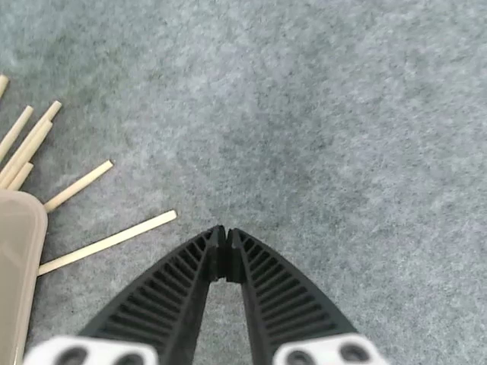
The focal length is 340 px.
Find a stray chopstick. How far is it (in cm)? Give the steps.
Location: (170, 216)
Edge pixels: (38, 271), (175, 213)
Size in pixels = √((175 - 38)² + (271 - 213)²) = 149 px
True size ≈ 9.0 cm
Distance from the camera = focal length · true size / size in pixels = 340 · 9.0 / 149 = 20.5 cm
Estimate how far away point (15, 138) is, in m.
0.22
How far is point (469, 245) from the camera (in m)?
0.19
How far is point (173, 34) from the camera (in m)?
0.22
